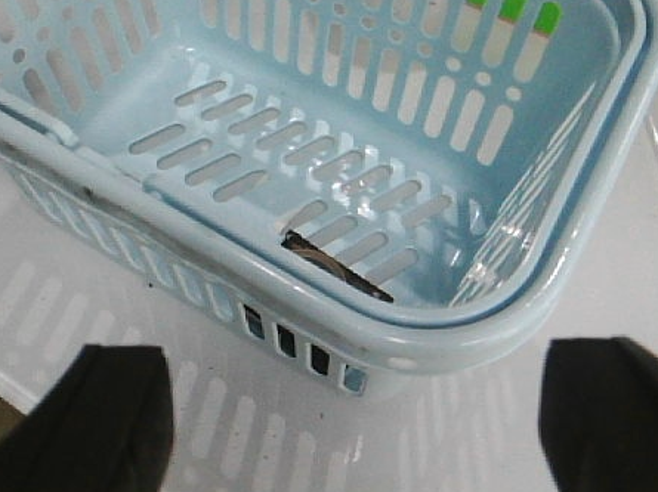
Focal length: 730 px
> the point at 324,158 further from lens than the point at 620,352
(Y/N)
Y.
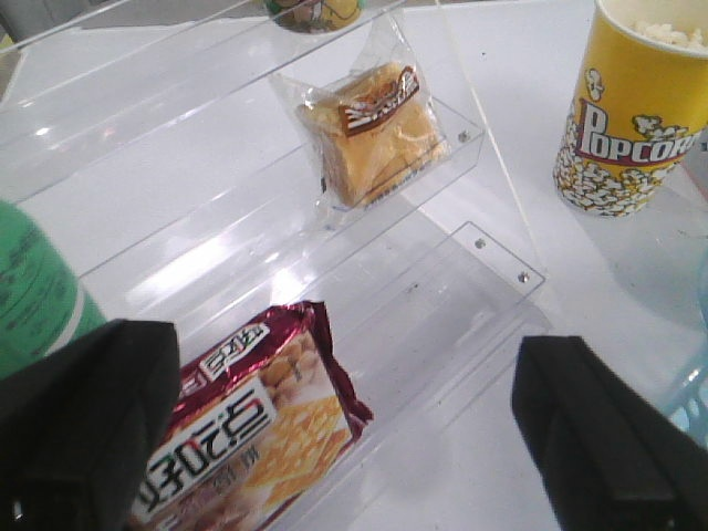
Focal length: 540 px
> the point at 644,112 further from lens than the point at 321,403
(Y/N)
Y.
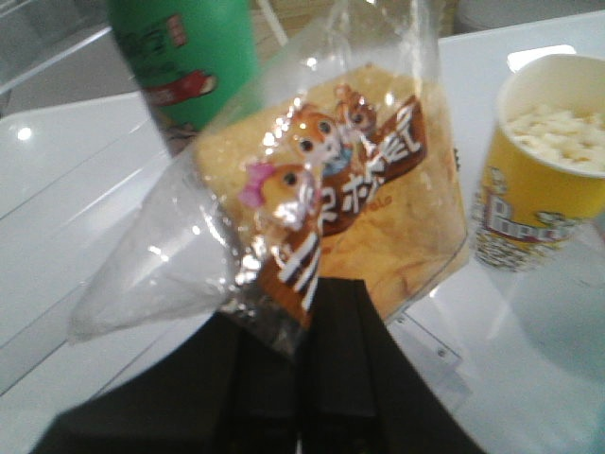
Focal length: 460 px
> the point at 336,270 further from lens than the point at 565,355
(Y/N)
N.
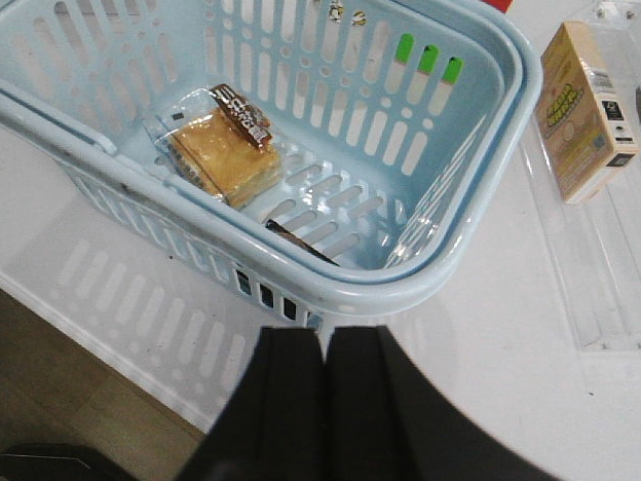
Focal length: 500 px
> the point at 623,89 further from lens than the point at 507,71
(Y/N)
Y.
